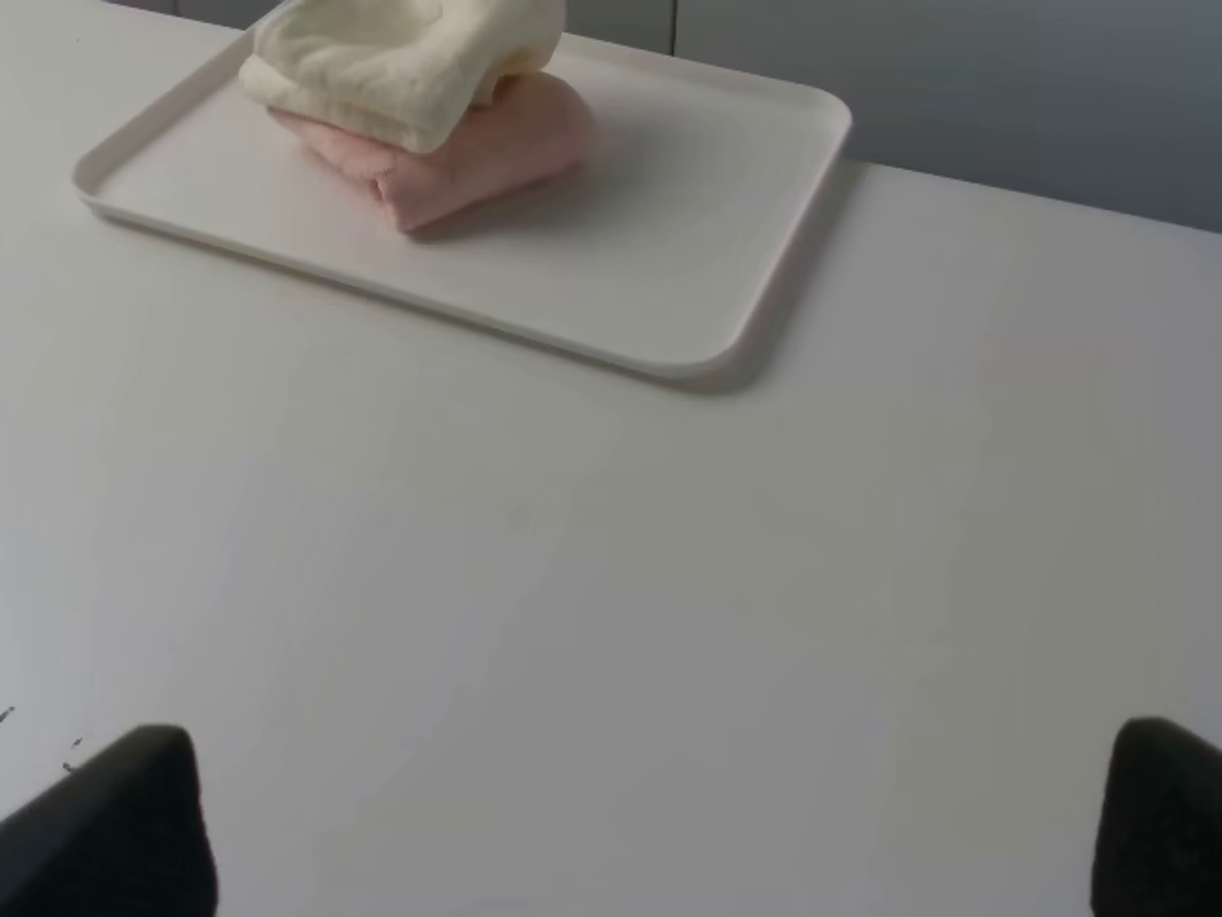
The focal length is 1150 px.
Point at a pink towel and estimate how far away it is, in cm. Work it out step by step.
Position in the image: (510, 144)
Edge pixels: (341, 170), (593, 136)
Apparent size = sqrt((593 - 341)^2 + (170 - 136)^2) = 254 px
True size ≈ 13.6 cm
Distance from the camera = focal length * true size / apparent size = 1150 * 13.6 / 254 = 61.6 cm
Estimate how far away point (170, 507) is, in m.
0.472
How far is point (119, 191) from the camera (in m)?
0.618
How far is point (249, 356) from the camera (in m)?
0.534
